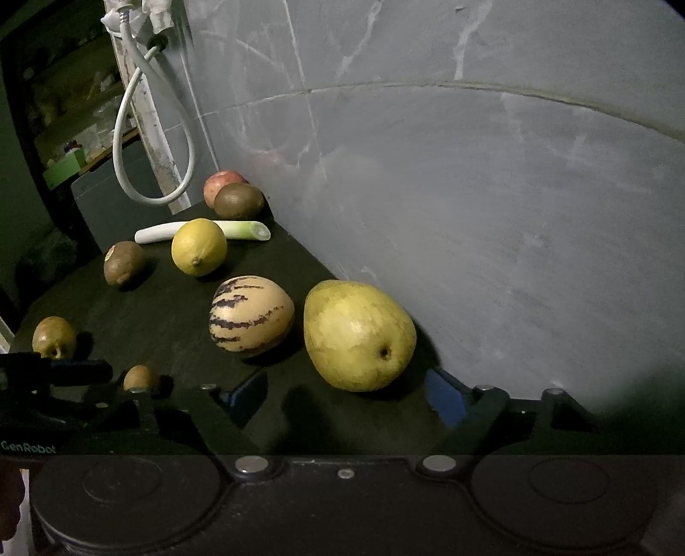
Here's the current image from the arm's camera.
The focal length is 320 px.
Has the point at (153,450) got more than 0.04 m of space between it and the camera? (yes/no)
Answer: Yes.
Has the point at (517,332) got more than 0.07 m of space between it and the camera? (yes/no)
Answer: Yes.
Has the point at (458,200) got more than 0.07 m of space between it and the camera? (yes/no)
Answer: Yes.
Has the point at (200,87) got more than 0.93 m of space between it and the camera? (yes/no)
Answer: No.
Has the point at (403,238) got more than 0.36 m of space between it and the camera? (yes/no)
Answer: No.
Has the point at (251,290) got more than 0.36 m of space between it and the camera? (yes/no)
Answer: No.
